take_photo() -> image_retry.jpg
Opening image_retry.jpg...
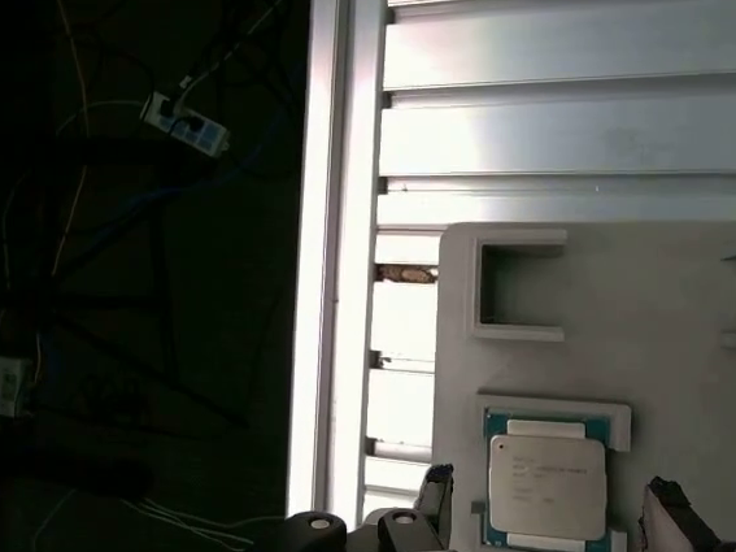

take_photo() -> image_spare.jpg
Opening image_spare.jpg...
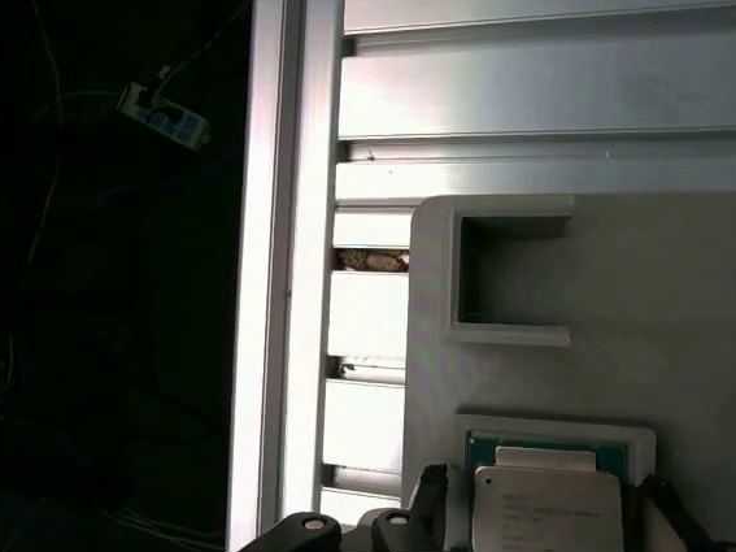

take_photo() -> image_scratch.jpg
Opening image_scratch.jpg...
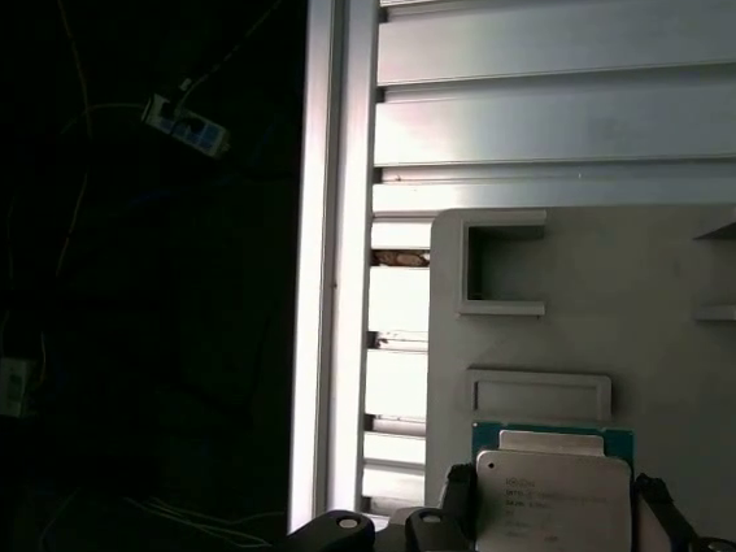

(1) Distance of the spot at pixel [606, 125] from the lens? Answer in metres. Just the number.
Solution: 0.219
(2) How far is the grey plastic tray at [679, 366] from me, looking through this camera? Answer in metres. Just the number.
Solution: 0.202
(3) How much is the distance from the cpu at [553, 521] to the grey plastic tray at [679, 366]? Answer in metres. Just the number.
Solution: 0.105
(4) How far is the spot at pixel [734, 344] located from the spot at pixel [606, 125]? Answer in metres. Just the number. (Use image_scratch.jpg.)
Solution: 0.101
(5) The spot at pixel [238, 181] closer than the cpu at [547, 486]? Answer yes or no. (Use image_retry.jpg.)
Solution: no
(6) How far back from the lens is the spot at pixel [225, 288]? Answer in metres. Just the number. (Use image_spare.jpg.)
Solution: 1.046
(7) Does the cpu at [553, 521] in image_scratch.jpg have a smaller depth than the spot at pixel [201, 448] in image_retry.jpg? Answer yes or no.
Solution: yes
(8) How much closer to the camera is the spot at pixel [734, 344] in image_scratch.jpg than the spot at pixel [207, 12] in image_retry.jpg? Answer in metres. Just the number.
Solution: 0.957
